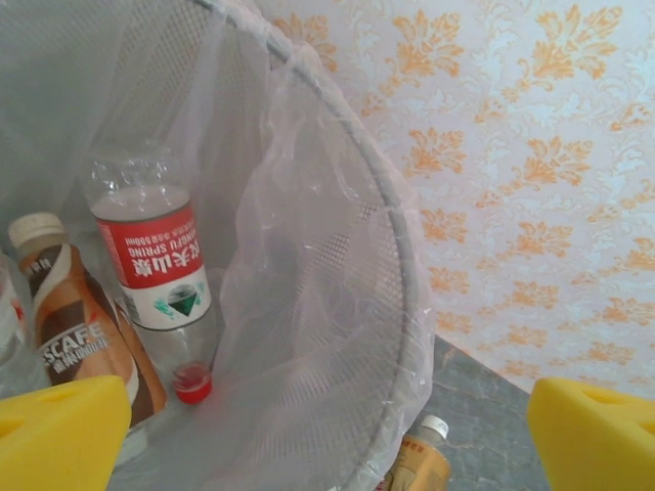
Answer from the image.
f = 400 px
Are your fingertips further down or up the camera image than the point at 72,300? In the camera image, the fingertips appear further down.
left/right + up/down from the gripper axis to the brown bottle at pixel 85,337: It's 160 millimeters to the left and 96 millimeters down.
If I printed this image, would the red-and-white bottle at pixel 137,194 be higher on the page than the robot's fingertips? Yes.
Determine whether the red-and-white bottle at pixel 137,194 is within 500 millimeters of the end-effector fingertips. yes
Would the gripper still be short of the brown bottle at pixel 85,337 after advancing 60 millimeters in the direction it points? yes
